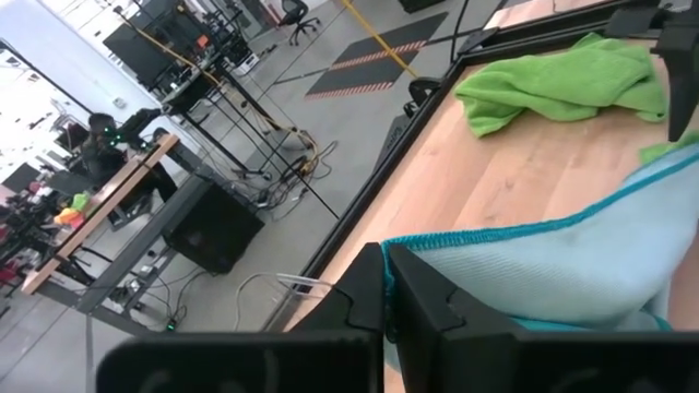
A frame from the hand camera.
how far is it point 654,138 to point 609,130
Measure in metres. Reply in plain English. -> The distance of point 654,138 from point 609,130 is about 0.044 metres.
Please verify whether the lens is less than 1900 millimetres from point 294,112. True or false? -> false
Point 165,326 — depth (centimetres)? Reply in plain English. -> From where the picture was taken, point 165,326 is about 244.7 centimetres away.
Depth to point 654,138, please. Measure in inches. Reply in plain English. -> The z-distance from the camera to point 654,138 is 14.0 inches.
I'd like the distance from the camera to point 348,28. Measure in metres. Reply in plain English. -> Along the camera's viewing axis, point 348,28 is 4.668 metres out.
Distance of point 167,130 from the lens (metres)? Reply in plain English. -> Seen from the camera, point 167,130 lies at a depth of 2.560 metres.
